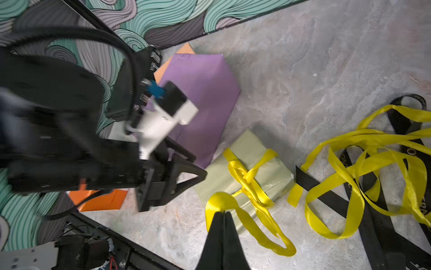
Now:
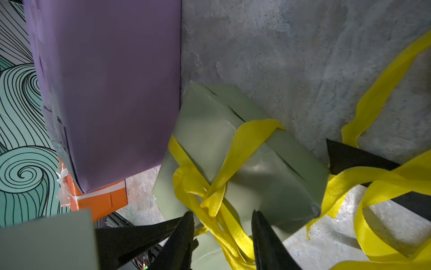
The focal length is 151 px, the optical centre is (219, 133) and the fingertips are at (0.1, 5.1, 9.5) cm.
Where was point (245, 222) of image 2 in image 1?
[263, 185]
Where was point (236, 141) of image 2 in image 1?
[265, 154]
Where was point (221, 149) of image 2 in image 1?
[256, 157]
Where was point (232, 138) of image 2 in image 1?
[263, 153]
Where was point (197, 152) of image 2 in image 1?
[243, 156]
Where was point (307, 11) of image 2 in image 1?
[292, 122]
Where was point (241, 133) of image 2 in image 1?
[267, 152]
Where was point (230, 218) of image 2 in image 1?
[256, 184]
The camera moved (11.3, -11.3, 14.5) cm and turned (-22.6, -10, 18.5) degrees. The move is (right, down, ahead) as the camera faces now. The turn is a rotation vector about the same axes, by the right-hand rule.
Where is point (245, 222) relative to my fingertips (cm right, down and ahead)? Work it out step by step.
Match in image 1: (263, 185)
Lens distortion: small
Without the rotation = (263, 185) rotated by (22.6, 10, -18.5) degrees = (296, 104)
Parallax in y = 104 - 222 = -118 px
Pixels from centre = 104 - 133 = -29 px
Depth = (focal length × move down - pixels from centre × move ahead) / parallax = (151 × (-11.3) - (-29) × 14.5) / (-118) = (-1706.3 - (-420.5)) / (-118) = -1285.8 / (-118) = 10.9 cm
Right of the camera ≈ 1.9 cm
Down from the camera ≈ 5.9 cm
Offset = (right, down, depth) - fingertips = (1.9, 5.9, 10.9) - (0.1, 5.1, 9.5) = (1.8, 0.8, 1.4) cm
Between the fingers? maybe
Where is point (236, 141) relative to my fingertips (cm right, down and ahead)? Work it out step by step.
Match in image 1: (265, 154)
Lens distortion: small, but non-square pixels can throw off triangulation
Depth ≈ 10.7 cm
Right of the camera = (x - centre x) × depth / focal length = (236 - 219) × 10.7 / 151 = 1.2 cm
Down from the camera = (y - centre y) × depth / focal length = (141 - 133) × 10.7 / 151 = 0.6 cm
Offset = (right, down, depth) - fingertips = (1.2, 0.6, 10.7) - (0.1, 5.1, 9.5) = (1.1, -4.5, 1.2) cm
Between the fingers? no
